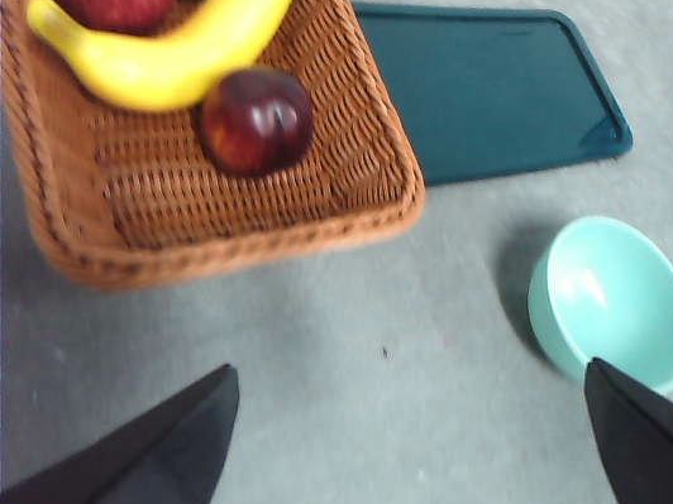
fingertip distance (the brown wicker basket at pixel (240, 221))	25cm
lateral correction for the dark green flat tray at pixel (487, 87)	6cm to the right
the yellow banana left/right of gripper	Left
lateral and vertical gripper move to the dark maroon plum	8cm to the left, then 2cm up
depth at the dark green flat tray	49cm
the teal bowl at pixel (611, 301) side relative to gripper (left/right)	Right
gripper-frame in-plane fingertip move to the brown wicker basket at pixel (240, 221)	10cm to the left, then 4cm down
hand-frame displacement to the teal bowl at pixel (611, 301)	15cm to the right, then 13cm down, then 30cm forward
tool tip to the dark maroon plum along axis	20cm
